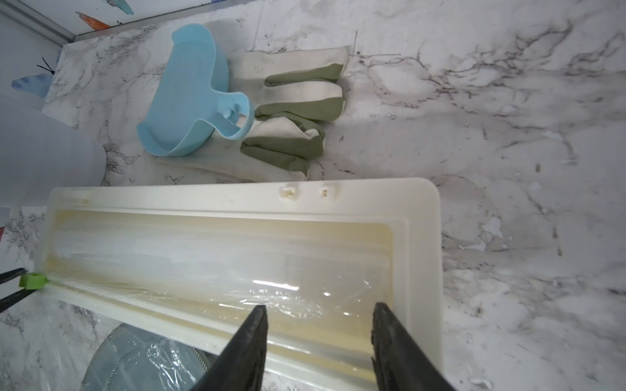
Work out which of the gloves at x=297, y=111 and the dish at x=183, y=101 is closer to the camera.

the gloves

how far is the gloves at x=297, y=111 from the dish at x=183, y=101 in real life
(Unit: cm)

16.0 centimetres

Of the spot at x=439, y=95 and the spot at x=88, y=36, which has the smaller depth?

the spot at x=439, y=95

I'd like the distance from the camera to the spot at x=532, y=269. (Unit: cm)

13.6 centimetres

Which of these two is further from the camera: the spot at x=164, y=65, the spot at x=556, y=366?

the spot at x=164, y=65

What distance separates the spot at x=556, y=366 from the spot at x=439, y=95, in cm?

17.7 centimetres

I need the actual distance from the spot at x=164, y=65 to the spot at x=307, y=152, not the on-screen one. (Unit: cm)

27.6 centimetres

